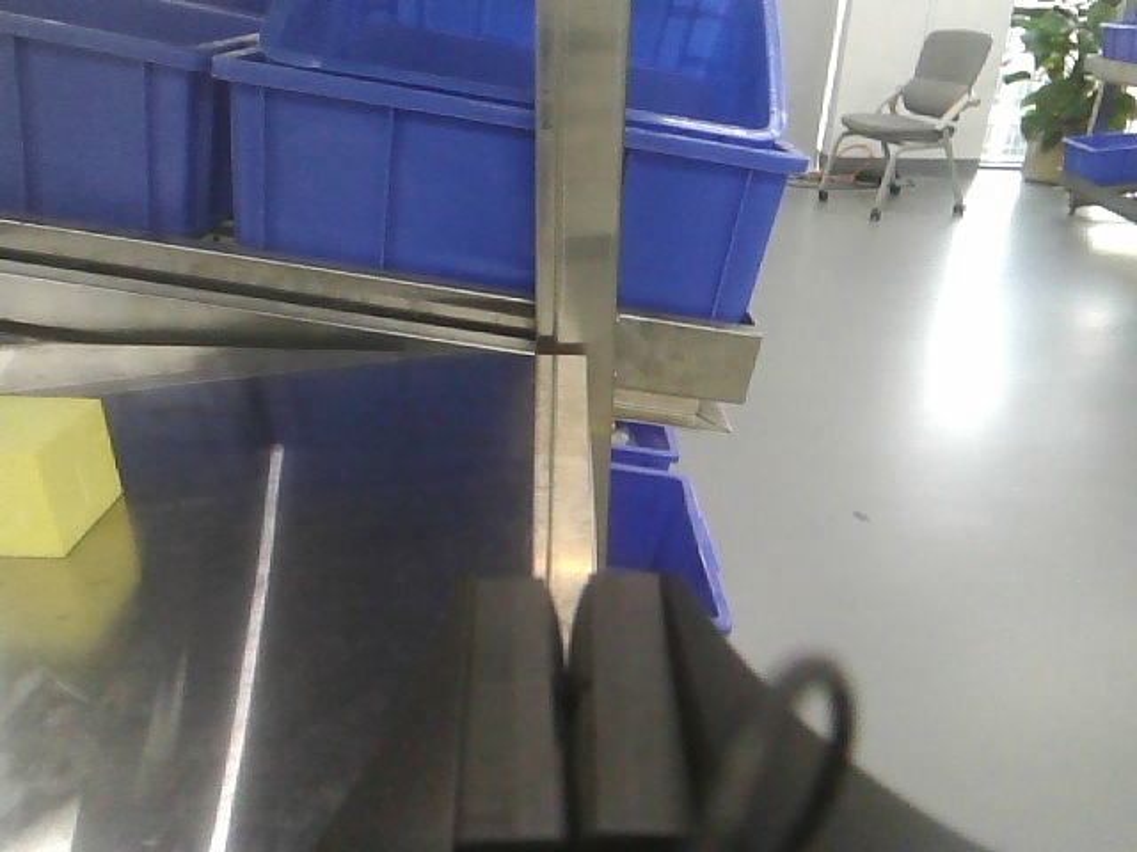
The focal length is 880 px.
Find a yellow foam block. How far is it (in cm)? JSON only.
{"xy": [61, 483], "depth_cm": 42.2}
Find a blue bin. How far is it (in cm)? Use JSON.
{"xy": [112, 107], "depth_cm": 70.7}
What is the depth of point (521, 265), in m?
0.750
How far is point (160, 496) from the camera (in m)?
0.480
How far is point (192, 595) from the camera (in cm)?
40.6
